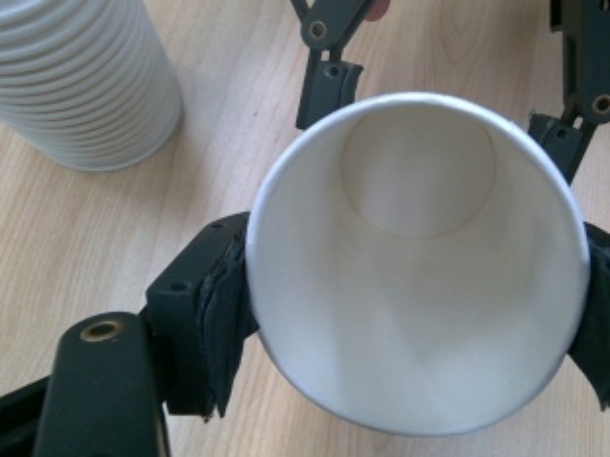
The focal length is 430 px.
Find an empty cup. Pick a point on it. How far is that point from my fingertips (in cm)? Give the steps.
Where the fingertips would meet: at (391, 243), depth ≈ 11.2 cm
Empty cup: at (418, 265), depth ≈ 12.9 cm
Ahead = object depth − fingertip depth = 12.9 − 11.2 = 1.7 cm
Right of the fingertips ≈ 1.0 cm
Down from the fingertips ≈ 0.7 cm
Distance = √(ahead² + right² + down²) = √(1.7² + 1.0² + 0.7²) = 2.1 cm
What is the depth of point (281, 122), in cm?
21.7
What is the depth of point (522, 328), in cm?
9.1
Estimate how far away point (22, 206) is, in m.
0.190
